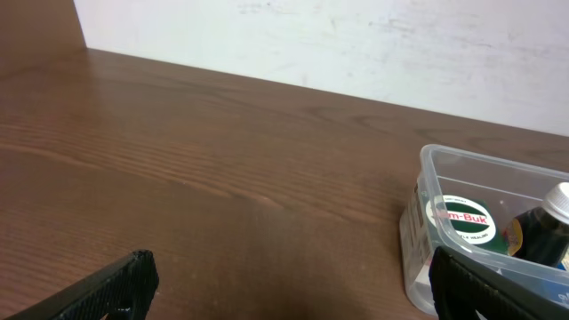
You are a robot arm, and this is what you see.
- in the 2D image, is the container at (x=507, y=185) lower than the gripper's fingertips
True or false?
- false
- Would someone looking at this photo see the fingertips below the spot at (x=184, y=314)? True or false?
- false
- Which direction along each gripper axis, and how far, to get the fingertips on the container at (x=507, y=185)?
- 22.5 cm right, 7.8 cm down and 18.0 cm forward
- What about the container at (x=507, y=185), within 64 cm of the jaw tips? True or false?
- true
